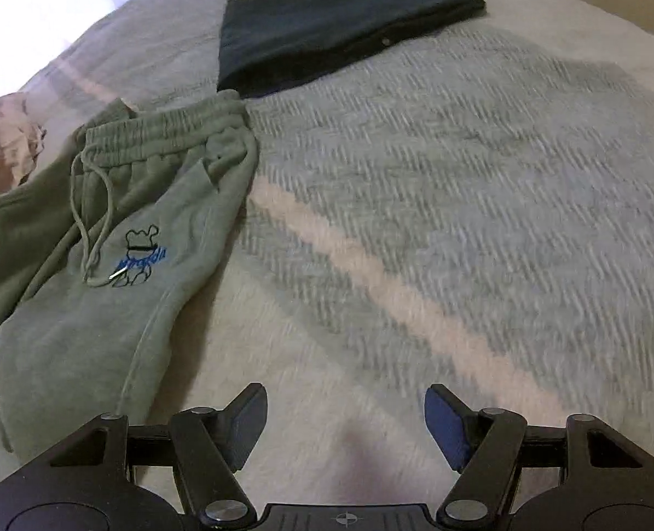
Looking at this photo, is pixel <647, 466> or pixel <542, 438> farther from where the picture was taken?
Pixel <542, 438> lies farther out.
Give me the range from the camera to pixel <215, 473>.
It's roughly 7 cm from the lens.
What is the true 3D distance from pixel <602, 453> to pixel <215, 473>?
Estimated: 8 cm.
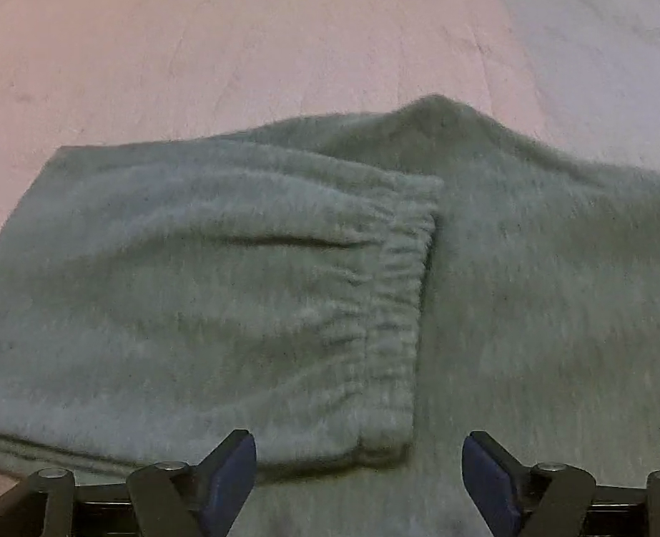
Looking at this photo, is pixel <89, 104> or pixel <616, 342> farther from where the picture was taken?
Pixel <89, 104> lies farther out.
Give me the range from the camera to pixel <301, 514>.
It's roughly 18 cm from the lens.
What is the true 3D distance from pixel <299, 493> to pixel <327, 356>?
Estimated: 5 cm.
